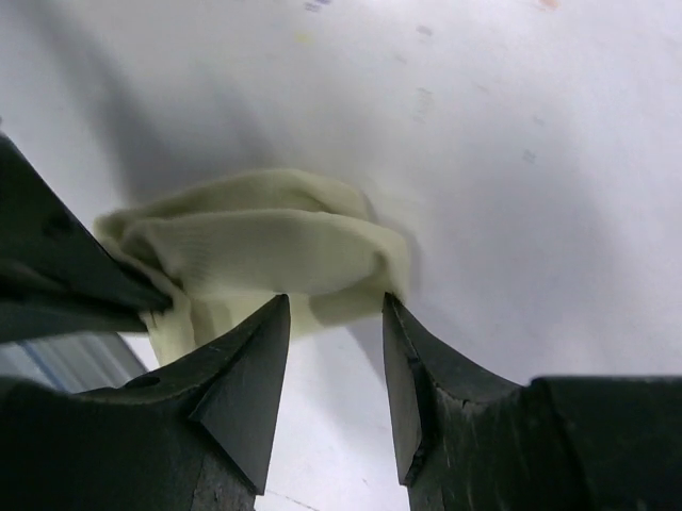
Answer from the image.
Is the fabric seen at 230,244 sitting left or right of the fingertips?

left

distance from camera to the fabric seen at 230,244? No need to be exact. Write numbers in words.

six inches

